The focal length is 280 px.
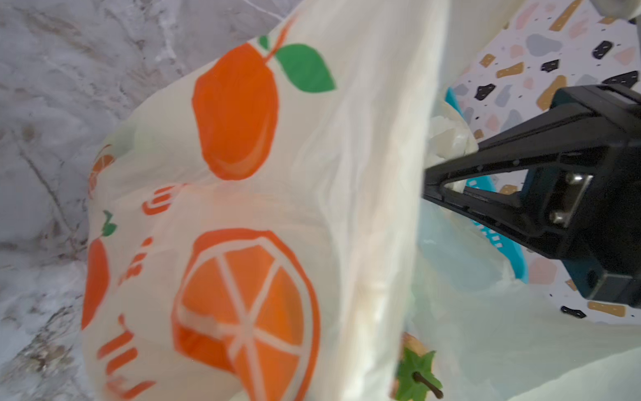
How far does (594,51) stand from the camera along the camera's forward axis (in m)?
0.594

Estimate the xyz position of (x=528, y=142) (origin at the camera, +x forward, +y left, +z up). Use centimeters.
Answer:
(14.9, -9.9, 2.6)

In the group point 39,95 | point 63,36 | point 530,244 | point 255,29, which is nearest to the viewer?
point 530,244

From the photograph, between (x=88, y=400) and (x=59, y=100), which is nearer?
(x=88, y=400)

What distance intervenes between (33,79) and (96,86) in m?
0.045

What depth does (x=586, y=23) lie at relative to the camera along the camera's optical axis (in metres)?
0.596

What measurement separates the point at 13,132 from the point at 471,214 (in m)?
0.337

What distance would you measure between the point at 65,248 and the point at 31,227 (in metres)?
0.027

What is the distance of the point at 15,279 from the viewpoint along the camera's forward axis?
0.173 metres

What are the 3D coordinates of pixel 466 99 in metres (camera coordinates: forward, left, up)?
(0.751, -0.356, 0.233)

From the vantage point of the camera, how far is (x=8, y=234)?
0.581ft

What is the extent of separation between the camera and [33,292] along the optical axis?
177 mm

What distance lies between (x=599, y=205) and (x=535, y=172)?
0.092ft

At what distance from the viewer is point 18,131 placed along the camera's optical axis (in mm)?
197

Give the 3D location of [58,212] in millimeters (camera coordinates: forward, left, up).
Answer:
(199, 211, -9)

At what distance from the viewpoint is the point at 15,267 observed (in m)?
0.175

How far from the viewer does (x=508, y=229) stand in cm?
16.6

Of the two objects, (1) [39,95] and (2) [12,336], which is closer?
(2) [12,336]

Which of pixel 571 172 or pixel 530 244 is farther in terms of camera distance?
pixel 530 244

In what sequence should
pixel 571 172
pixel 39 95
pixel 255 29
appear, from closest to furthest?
pixel 571 172 < pixel 39 95 < pixel 255 29

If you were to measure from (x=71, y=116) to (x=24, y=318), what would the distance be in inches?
6.21

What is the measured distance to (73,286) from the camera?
19.2cm

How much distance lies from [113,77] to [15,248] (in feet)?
0.545
